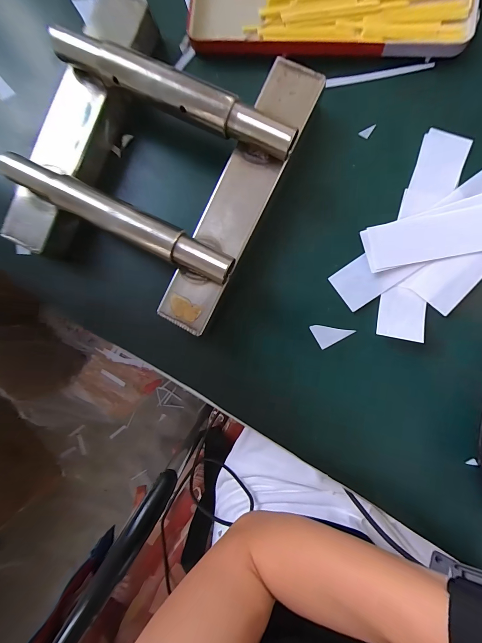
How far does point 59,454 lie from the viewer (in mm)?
886

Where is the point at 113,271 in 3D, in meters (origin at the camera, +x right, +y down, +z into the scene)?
(-0.134, -0.051, 0.292)

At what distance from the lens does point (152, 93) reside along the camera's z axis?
0.621 ft

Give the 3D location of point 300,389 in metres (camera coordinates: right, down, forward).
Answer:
(0.048, 0.057, 0.224)

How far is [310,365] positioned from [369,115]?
0.638ft

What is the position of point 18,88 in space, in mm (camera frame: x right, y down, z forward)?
(-523, -544, 665)

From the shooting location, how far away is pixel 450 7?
0.679 ft

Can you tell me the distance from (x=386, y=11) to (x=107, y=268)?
0.302m

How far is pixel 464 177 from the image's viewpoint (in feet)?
0.686

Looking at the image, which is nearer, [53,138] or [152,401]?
[53,138]

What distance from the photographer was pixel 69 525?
944 millimetres

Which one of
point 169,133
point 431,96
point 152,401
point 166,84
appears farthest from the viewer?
point 152,401

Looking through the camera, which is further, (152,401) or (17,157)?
(152,401)

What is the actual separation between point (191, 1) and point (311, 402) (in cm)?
33.2

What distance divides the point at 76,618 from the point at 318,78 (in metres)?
0.585

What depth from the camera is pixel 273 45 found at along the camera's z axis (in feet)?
0.716

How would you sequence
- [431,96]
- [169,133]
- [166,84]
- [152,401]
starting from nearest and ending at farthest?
[166,84]
[431,96]
[169,133]
[152,401]

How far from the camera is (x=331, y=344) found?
21.9cm

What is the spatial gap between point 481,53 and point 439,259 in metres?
0.148

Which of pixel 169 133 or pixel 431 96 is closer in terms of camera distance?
pixel 431 96

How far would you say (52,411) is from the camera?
0.610m

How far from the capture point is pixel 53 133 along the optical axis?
0.221 m

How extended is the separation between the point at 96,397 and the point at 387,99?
786mm
